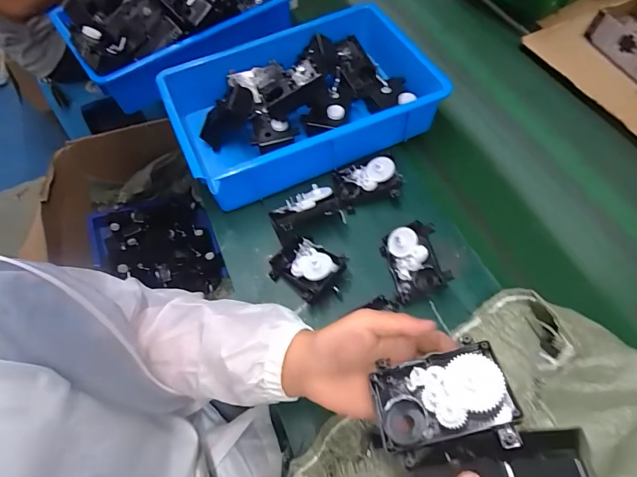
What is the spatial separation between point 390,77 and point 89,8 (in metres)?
0.574

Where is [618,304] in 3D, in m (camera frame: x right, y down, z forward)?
(0.470, 0.103, 0.593)

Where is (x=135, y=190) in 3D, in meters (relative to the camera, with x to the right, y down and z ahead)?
(-0.572, -0.151, 1.184)

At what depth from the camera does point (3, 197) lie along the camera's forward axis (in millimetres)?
1155

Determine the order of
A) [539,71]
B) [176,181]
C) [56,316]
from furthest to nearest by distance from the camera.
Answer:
[176,181] → [539,71] → [56,316]

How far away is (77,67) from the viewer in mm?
1115

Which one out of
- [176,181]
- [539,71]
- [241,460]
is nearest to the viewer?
[241,460]

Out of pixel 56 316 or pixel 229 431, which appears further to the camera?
pixel 229 431

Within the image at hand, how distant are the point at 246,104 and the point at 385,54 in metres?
0.260

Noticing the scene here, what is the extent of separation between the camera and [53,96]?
115.6cm

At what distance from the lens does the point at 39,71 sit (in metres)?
0.999

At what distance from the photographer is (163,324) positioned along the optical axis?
394 mm

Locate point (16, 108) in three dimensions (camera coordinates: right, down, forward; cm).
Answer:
(-156.0, -66.9, 195.1)

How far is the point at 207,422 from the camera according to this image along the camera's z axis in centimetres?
50.3

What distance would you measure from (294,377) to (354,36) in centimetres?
60.0

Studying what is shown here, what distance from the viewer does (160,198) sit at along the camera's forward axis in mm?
1295

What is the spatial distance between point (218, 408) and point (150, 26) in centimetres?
66.5

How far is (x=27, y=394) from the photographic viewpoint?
9.69 inches

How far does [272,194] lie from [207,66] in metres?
0.264

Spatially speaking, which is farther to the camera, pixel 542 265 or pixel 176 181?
pixel 176 181

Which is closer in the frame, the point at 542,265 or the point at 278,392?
the point at 278,392

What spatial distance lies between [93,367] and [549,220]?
67.7 centimetres

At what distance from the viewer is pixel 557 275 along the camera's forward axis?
0.626 m
